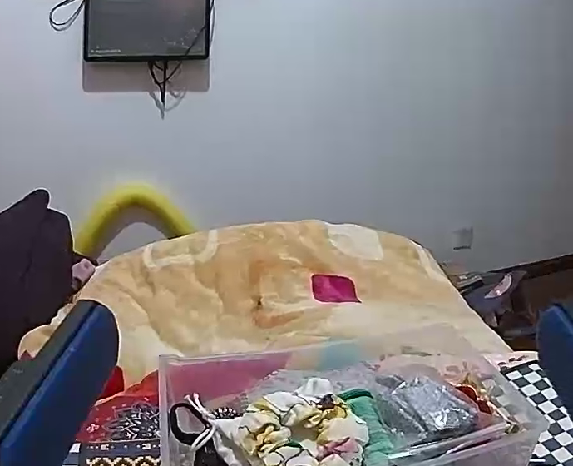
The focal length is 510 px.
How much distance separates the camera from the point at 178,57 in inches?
58.49

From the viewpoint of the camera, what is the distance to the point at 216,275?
3.048 feet

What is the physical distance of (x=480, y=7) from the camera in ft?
5.718

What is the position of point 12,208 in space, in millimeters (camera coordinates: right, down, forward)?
(-610, -35, 1023)

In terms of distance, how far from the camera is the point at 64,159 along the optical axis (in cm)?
154.9

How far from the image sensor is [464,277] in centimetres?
170.6

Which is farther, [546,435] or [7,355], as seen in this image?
[7,355]

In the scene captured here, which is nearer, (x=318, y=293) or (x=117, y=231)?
(x=318, y=293)

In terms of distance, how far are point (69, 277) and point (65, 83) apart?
32.20 inches

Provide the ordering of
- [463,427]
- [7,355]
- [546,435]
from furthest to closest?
[7,355] > [546,435] > [463,427]

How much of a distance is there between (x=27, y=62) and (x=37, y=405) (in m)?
1.650

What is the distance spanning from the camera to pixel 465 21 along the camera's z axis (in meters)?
1.746

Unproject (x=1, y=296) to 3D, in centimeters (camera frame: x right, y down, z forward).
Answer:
(-51.3, 13.0, 81.7)

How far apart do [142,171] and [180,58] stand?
1.280ft

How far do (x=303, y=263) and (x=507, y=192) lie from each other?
1.429 meters

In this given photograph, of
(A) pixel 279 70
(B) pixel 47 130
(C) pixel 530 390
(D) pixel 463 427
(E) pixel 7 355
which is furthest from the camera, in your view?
(A) pixel 279 70

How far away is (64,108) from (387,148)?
114.1 centimetres

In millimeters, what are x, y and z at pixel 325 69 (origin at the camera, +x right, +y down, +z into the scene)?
(130, -555, 1675)

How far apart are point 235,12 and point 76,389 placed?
1.628 metres

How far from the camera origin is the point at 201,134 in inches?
64.66

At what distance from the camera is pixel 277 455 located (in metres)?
0.295

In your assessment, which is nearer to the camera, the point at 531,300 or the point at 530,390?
the point at 530,390

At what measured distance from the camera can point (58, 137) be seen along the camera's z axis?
1522mm
